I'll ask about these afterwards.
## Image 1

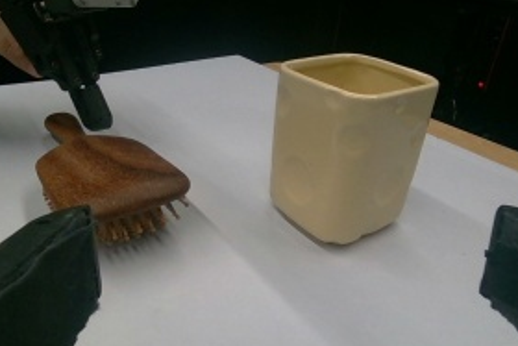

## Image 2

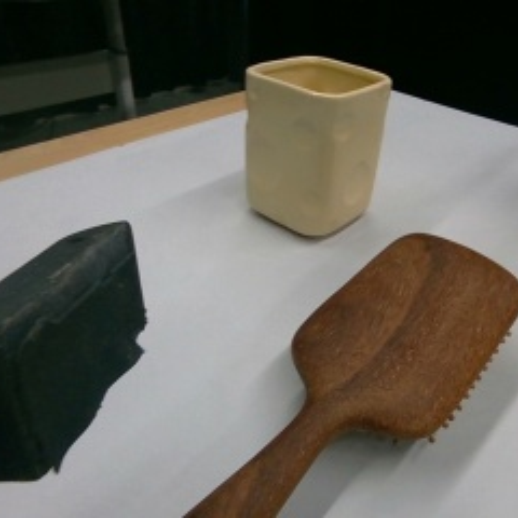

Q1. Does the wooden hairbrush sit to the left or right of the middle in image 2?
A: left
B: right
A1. B

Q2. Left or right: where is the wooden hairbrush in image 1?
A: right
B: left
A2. B

